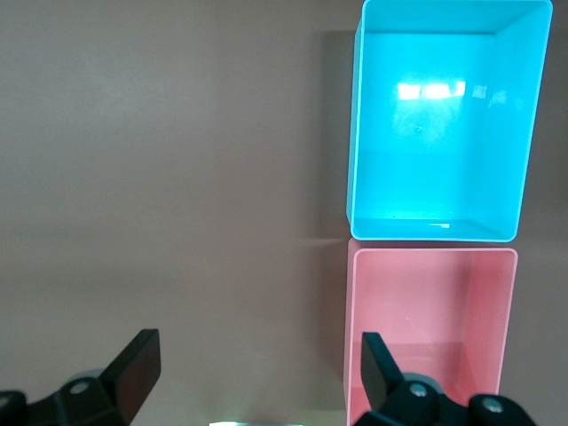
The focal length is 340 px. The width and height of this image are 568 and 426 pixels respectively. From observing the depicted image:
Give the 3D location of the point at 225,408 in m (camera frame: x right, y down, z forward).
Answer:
(-0.118, 0.381, 0.669)

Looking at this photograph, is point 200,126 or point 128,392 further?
point 200,126

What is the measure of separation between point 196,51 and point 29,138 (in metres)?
0.32

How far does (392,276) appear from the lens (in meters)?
0.61

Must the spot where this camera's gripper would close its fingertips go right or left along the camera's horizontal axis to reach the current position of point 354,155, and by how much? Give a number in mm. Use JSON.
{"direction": "right", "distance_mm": 108}

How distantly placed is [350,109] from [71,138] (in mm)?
466

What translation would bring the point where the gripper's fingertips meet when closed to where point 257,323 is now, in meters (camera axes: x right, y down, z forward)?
(-0.041, 0.141, 0.468)

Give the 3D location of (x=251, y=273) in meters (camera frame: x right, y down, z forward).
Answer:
(-0.062, 0.106, 0.613)

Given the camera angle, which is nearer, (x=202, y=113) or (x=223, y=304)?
(x=202, y=113)

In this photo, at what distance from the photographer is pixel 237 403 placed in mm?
666

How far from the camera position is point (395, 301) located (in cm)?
62.3

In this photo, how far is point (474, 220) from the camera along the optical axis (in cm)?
58.3

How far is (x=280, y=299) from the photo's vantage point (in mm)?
623

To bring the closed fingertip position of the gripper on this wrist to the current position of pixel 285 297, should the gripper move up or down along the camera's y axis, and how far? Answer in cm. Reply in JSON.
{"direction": "down", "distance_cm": 9.1}

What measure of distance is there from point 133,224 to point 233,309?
233 millimetres

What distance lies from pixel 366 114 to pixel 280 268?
30.0 cm

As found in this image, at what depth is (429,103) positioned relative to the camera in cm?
55.6

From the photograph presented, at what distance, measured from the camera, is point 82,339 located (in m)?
0.64

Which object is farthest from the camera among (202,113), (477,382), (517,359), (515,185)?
(517,359)

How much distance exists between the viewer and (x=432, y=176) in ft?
1.90

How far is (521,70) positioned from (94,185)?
0.69 meters

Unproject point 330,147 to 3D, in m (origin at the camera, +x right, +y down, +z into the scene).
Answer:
(0.074, -0.110, 0.570)

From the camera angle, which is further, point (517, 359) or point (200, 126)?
point (517, 359)

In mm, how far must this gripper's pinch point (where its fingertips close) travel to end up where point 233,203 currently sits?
440

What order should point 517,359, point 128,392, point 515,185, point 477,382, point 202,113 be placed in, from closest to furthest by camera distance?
point 128,392
point 515,185
point 202,113
point 477,382
point 517,359

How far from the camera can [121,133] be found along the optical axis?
568mm

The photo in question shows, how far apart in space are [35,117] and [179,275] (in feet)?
1.16
